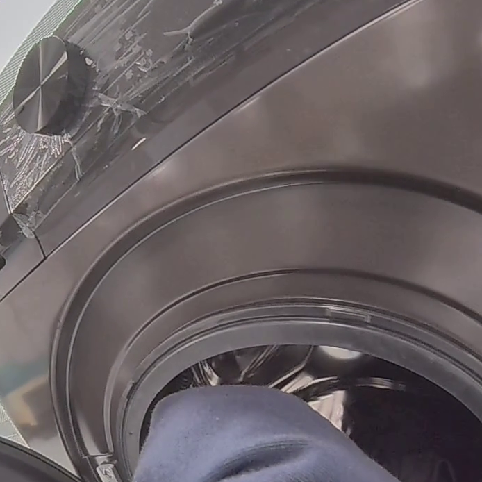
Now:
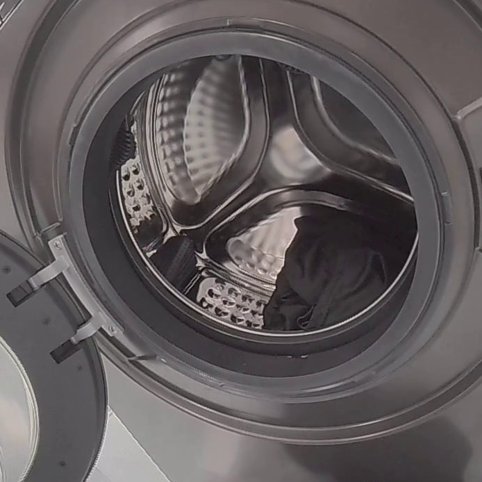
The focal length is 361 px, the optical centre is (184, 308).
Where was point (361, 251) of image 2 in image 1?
[426, 457]
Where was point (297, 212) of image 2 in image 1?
[348, 396]
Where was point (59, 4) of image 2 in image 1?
[111, 252]
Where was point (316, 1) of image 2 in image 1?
[426, 288]
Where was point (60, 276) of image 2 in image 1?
out of view
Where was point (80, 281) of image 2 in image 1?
out of view
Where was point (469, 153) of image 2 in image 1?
out of view
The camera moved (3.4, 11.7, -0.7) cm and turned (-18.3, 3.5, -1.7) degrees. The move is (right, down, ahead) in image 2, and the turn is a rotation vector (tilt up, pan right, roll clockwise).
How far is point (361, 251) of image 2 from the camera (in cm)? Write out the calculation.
In image 1: (426, 457)
Lens distortion: too large to triangulate
Depth ≈ 37.9 cm
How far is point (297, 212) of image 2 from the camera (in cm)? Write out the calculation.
In image 1: (348, 396)
Lens distortion: too large to triangulate
Depth ≈ 52.4 cm
